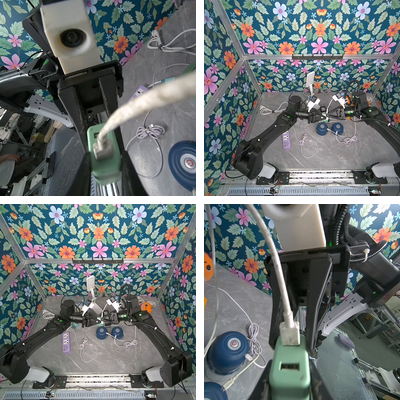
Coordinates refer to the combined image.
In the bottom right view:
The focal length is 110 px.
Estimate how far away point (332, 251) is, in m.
0.114
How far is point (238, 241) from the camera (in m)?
0.591
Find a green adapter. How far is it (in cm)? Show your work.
Position in the image: (290, 371)
Opposite edges: (271, 368), (309, 367)
Size in the image = sqrt((309 - 271)**2 + (368 - 367)**2) = 38 px
True size ~ 2.4 cm
Depth = focal length * true size / size in the image = 110 * 2.4 / 38 = 6.9 cm
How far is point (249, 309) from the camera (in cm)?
51.6
